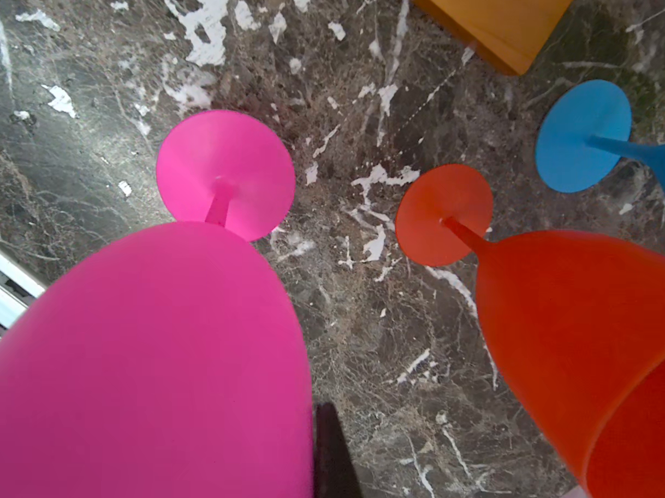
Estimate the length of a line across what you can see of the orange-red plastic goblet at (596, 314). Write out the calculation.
Real span ≈ 7.4 cm
Edge pixels: (544, 435), (628, 242)
Span in pixels = √((628 - 544)² + (435 - 242)²) = 210 px
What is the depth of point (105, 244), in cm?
23.5
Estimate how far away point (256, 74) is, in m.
0.22
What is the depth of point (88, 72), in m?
0.20
